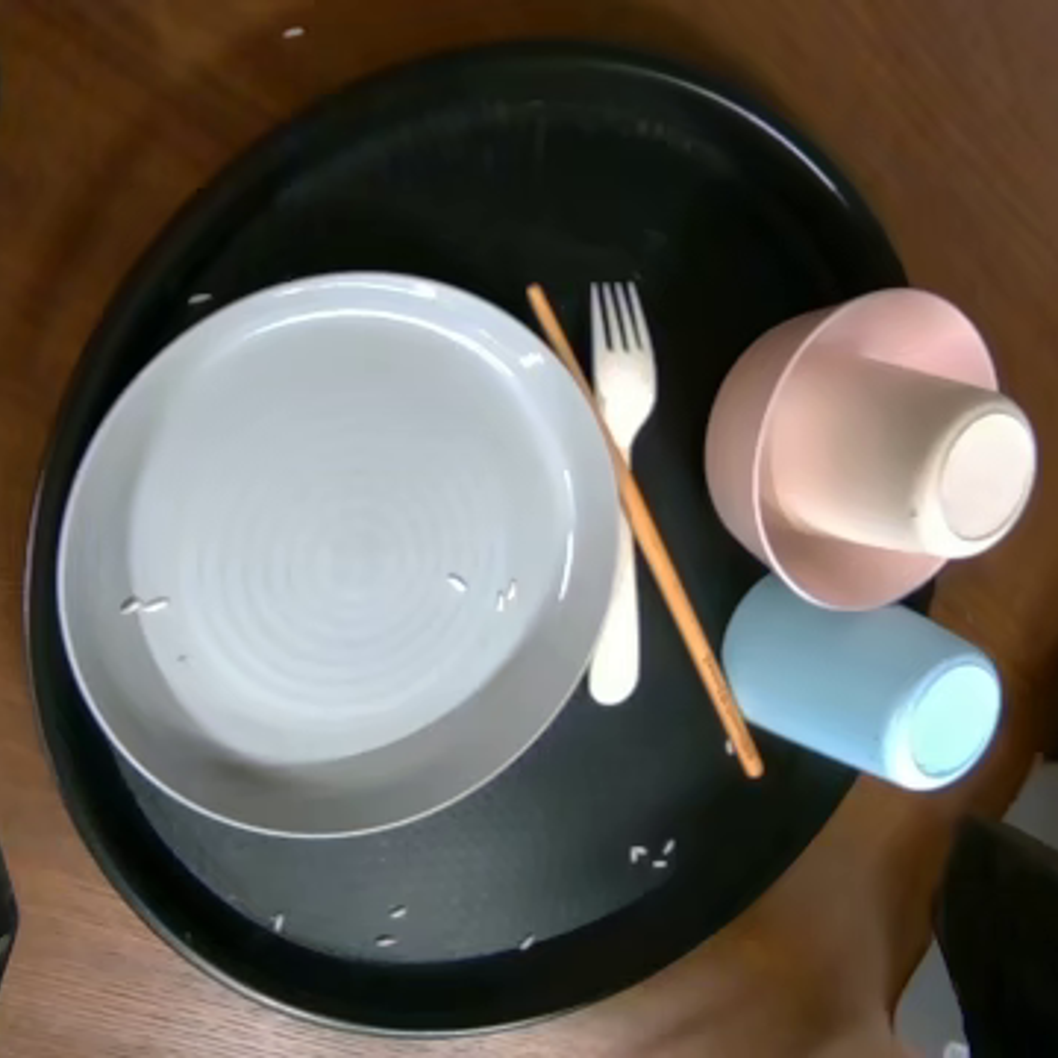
* **object width the plate @ (339, 524):** 18.5 cm
